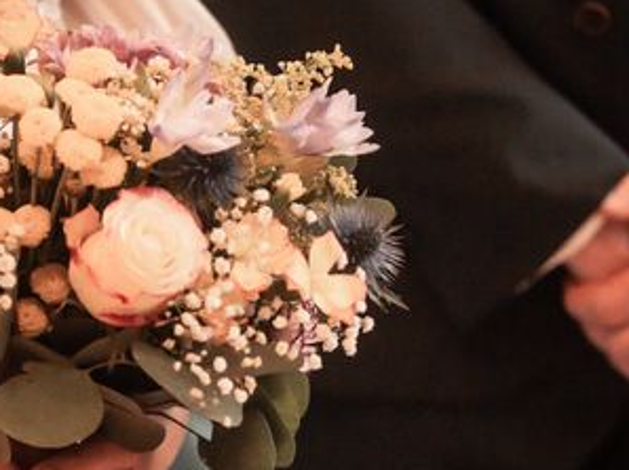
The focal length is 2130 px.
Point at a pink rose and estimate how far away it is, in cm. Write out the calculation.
Pixel: (136, 256)
Endpoints: (79, 296), (193, 216)
Span in pixels = √((193 − 79)² + (296 − 216)²) = 139 px
Actual span ≈ 6.6 cm
Distance = focal length × actual span / span in pixels = 2130 × 6.6 / 139 = 101.1 cm
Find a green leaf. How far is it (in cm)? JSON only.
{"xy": [47, 405], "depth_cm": 104.6}
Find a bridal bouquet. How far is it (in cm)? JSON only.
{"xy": [108, 247], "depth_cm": 101.3}
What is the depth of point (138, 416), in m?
1.09
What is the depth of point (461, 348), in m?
1.43
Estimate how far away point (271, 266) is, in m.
1.06
